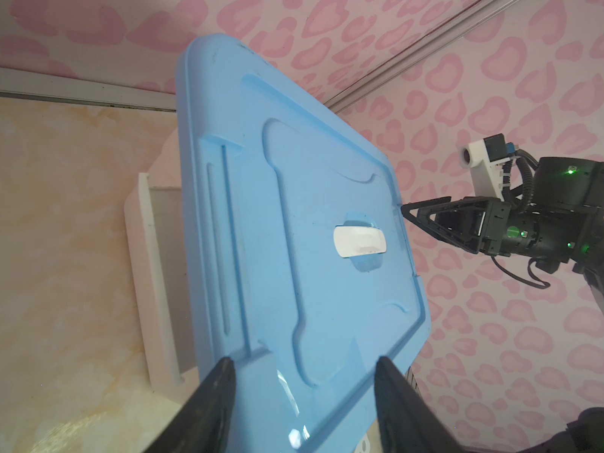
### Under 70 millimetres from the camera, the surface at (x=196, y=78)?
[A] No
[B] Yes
A

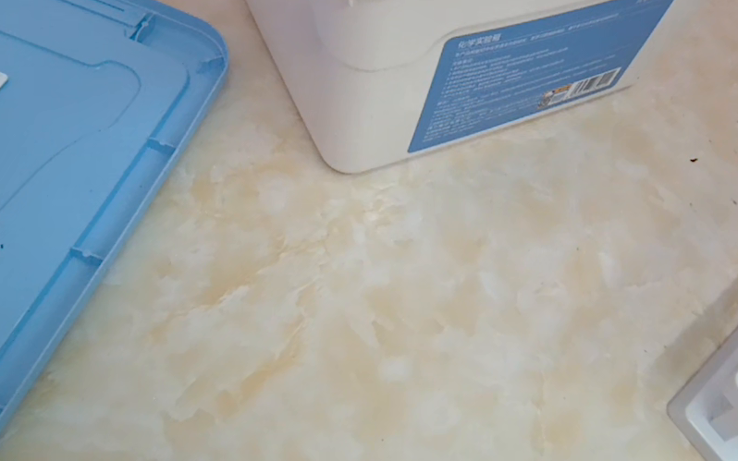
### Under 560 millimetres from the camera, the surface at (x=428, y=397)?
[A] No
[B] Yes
B

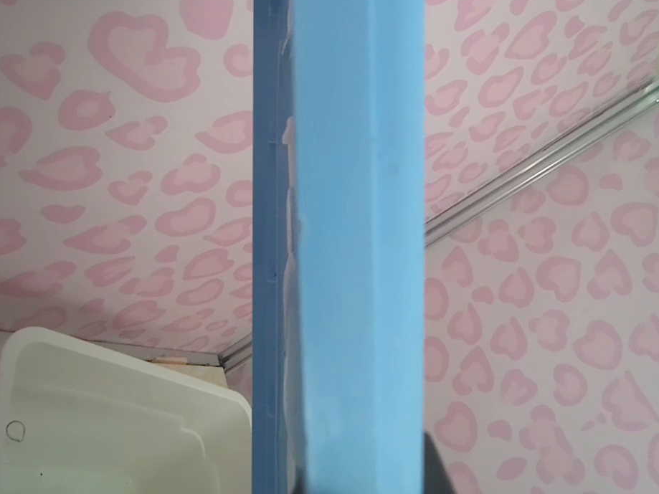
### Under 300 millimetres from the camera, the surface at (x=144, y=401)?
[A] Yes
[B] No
B

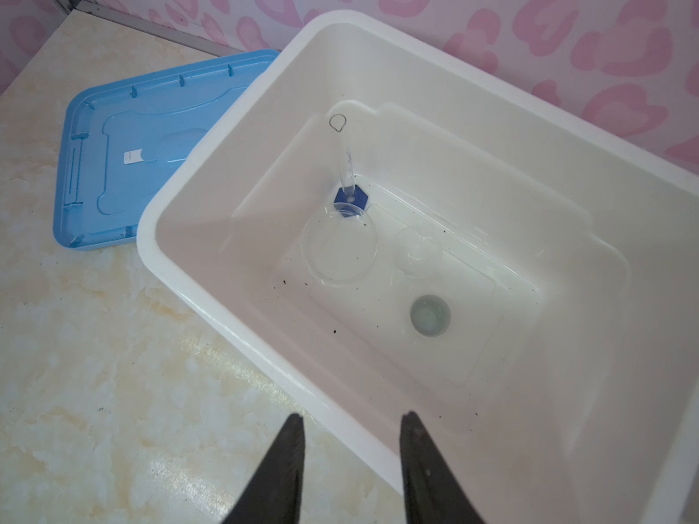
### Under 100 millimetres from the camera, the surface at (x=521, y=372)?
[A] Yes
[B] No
B

